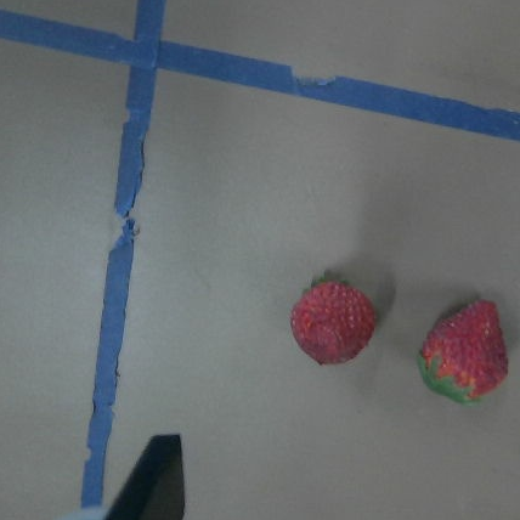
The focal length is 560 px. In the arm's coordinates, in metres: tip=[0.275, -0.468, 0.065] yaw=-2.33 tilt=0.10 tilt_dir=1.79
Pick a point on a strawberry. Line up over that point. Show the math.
Strawberry: pixel (464, 362)
Where the gripper would land: (349, 349)
Error right in the picture ≈ 0.041 m
Error up in the picture ≈ 0.006 m (as if seen from straight overhead; perspective puts the point's pixel below the landing spot)
Picture right, in the arm's axes = (cos(yaw), sin(yaw)) = (cos(-2.33), sin(-2.33)) = (-0.688, -0.725)
Picture up, in the arm's axes = (-sin(yaw), cos(yaw)) = (0.725, -0.688)
Move = error right * picture right + error up * picture up = 0.041 * (-0.688, -0.725) + 0.006 * (0.725, -0.688) = (-0.024, -0.034) m
New position = tip + move = (0.275, -0.468) + (-0.024, -0.034) = (0.251, -0.502) m
Distance to move = sqrt((-0.024)^2 + (-0.034)^2) = 0.042 m
Lined up before the move (within 0.02 m)? 0.042 >= 0.02, so no
